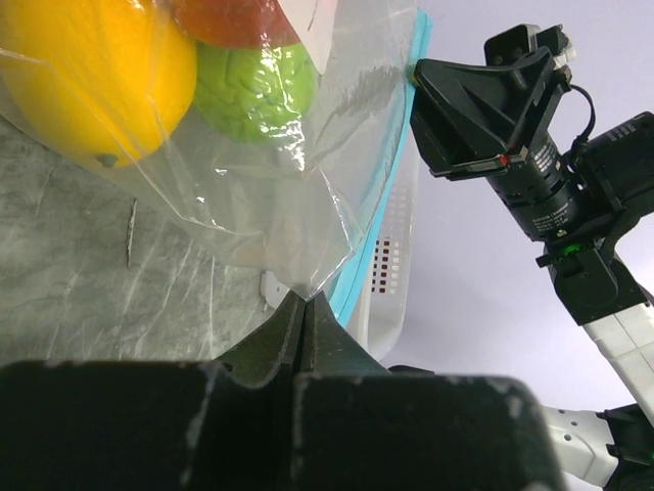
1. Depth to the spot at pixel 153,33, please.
around 12.6 cm
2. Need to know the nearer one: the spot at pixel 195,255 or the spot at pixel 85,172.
the spot at pixel 85,172
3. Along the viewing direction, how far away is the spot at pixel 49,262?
around 17.0 cm
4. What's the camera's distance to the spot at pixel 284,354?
around 8.5 cm
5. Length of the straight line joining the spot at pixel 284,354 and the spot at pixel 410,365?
around 77.6 cm
